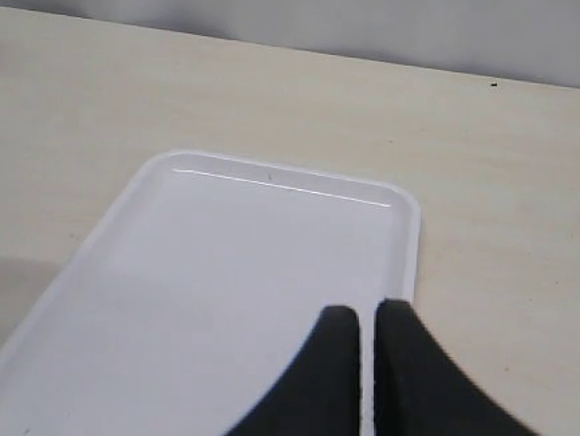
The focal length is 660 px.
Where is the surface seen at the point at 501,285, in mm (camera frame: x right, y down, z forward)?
(135, 43, 414)

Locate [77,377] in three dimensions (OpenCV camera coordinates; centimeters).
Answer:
(-10.5, 7.9, 34.3)

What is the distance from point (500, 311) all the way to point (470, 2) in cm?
34.6

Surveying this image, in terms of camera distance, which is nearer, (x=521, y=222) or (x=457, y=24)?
(x=521, y=222)

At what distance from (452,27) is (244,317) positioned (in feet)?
1.308

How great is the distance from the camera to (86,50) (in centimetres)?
66.3

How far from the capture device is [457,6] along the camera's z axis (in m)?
0.622

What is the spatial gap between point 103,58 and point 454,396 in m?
0.629

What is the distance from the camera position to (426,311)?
0.392m

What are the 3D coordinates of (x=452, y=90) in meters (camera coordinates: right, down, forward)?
(0.160, -0.126, 0.640)

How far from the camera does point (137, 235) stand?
43.4 centimetres

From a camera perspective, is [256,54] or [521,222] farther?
[256,54]

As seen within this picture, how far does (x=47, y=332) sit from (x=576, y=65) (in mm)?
533

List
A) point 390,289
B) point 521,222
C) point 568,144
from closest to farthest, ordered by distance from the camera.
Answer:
point 390,289
point 521,222
point 568,144

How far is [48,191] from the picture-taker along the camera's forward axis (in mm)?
470

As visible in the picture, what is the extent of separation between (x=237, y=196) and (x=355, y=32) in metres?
0.278

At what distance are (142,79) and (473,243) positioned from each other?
344 millimetres

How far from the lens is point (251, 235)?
17.32 inches

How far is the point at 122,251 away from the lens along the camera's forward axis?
0.420 m

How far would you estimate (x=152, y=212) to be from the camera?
454 millimetres

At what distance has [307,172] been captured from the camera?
48.2 centimetres

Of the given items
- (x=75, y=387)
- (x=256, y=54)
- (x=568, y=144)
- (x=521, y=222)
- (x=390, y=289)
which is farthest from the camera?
(x=256, y=54)

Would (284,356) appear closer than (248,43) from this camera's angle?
Yes
